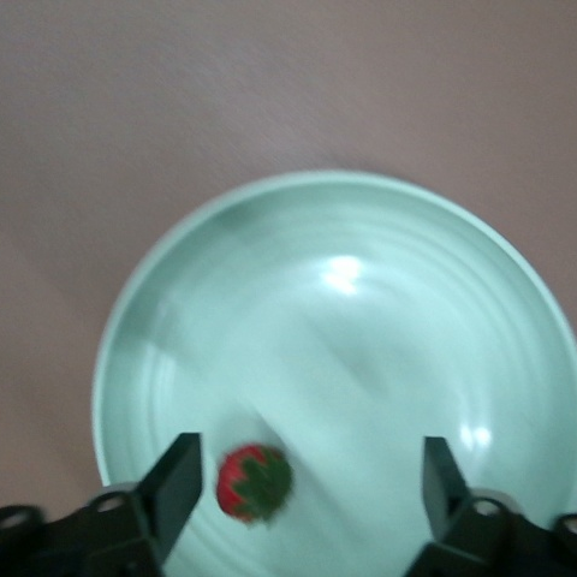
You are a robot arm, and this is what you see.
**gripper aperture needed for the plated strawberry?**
1.3in

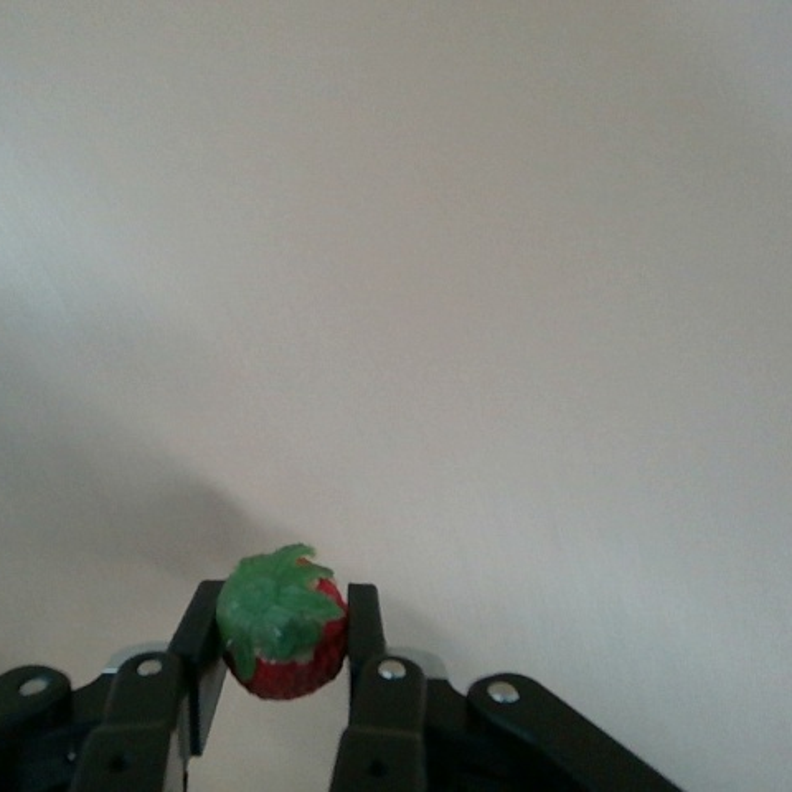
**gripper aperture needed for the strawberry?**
1.1in

